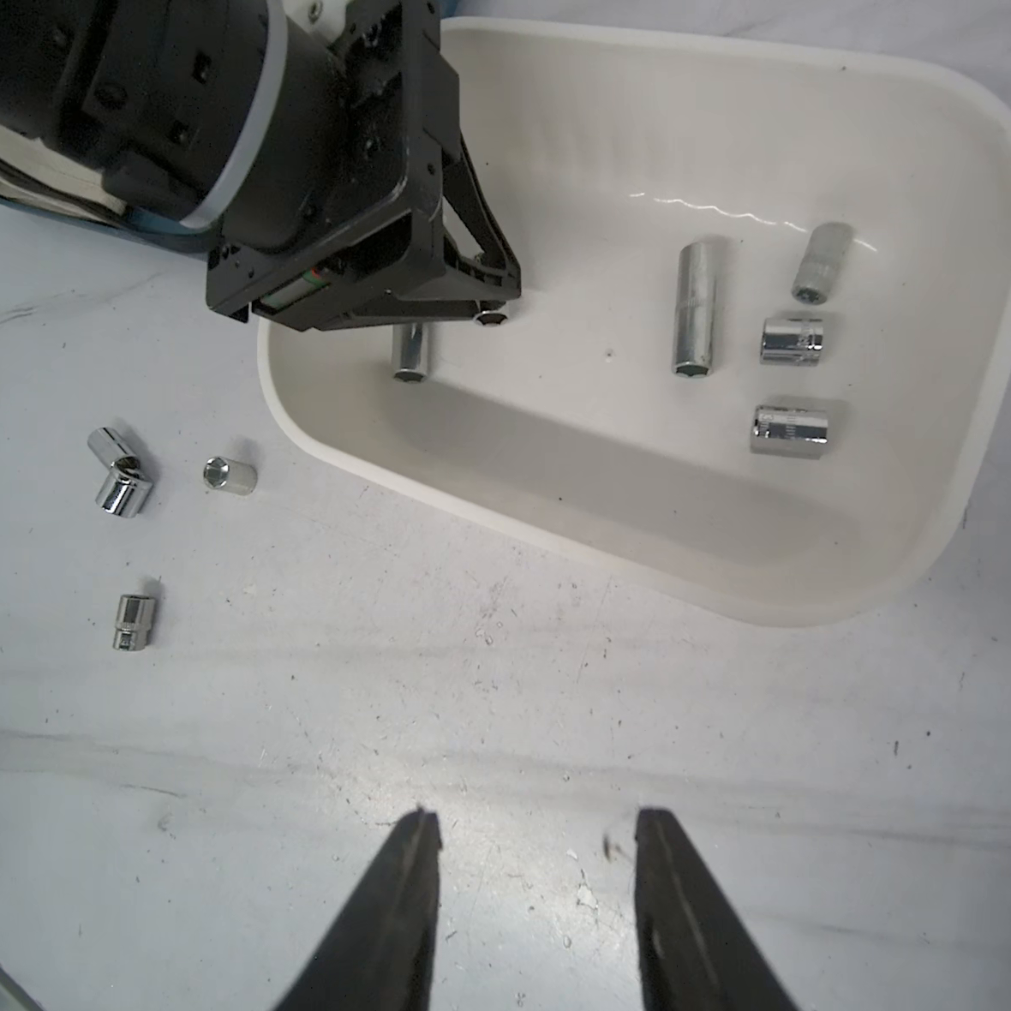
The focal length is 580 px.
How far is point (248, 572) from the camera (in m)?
0.29
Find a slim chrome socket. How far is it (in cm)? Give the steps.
Position in the image: (698, 259)
Edge pixels: (691, 376), (700, 240)
Size in the image = sqrt((700 - 691)**2 + (376 - 240)**2) = 136 px
True size ~ 5.4 cm
Depth = focal length * true size / size in the image = 580 * 5.4 / 136 = 23.0 cm
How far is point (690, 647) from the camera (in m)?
0.23
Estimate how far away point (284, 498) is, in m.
0.29
